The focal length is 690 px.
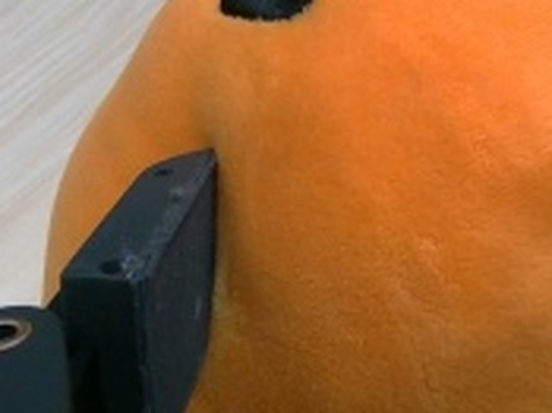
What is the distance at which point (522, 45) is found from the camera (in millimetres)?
74

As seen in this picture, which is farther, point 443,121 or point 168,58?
point 168,58

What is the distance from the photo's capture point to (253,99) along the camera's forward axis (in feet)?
0.282

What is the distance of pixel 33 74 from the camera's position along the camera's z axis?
0.273 metres

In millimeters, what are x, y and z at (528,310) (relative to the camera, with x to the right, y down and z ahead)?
(28, 11, 73)

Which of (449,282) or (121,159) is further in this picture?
(121,159)

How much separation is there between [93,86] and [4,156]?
43mm

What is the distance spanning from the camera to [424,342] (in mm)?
75

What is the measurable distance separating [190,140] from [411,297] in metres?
0.038

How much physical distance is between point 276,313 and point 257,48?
3.4cm

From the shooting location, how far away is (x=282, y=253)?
81mm

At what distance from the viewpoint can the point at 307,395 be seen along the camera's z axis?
81mm

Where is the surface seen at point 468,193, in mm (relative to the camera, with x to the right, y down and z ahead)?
(21, -1, 73)

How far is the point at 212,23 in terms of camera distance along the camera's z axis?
0.316 feet

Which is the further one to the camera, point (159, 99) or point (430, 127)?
point (159, 99)

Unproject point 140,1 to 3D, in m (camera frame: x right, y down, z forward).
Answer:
(-0.060, -0.092, 0.308)

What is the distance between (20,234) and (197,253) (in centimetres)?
15.3

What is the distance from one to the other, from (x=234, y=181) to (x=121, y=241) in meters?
0.020

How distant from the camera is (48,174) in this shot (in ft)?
0.767

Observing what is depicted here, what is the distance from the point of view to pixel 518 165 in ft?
0.235
